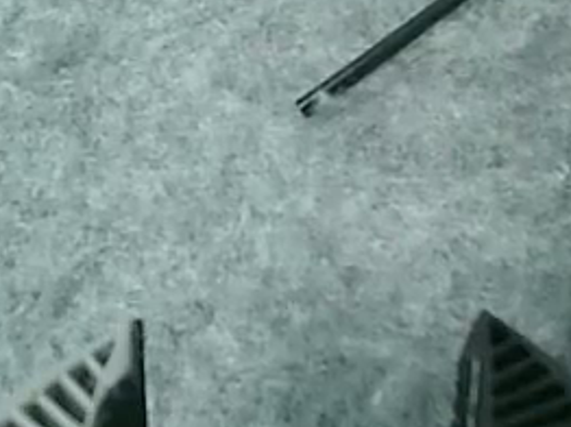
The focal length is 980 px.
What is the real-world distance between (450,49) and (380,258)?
45 millimetres

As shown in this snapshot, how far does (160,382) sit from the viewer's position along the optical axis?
0.176 meters

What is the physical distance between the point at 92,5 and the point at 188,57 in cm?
2.6

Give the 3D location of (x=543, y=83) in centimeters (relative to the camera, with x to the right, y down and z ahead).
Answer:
(4.9, -2.5, 18.8)

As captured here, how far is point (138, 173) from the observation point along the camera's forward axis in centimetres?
19.2

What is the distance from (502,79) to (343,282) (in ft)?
0.165

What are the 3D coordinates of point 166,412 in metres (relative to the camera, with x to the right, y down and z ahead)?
(-0.021, 0.035, 0.173)

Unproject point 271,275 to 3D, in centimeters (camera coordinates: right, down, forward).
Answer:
(-0.3, 1.1, 18.0)

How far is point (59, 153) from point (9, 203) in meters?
0.014

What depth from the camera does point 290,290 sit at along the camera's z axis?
0.587 ft

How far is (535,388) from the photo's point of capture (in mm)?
116

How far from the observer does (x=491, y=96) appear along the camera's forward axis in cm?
18.8

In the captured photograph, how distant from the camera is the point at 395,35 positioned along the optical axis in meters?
0.193

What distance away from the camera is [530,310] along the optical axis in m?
0.172

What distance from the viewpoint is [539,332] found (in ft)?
0.558

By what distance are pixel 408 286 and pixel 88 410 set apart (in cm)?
8.3

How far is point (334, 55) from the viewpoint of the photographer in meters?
0.196
